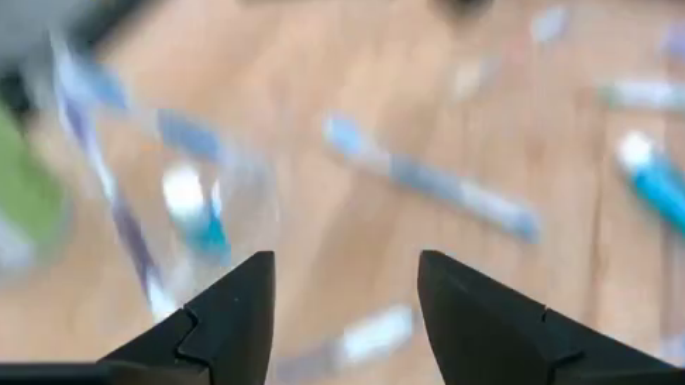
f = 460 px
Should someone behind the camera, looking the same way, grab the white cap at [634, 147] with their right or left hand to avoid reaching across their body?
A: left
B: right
B

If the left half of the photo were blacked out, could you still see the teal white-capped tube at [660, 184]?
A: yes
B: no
A

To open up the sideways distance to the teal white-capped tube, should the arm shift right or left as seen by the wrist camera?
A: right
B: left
B

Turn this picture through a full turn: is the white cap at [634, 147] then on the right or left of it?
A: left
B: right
B

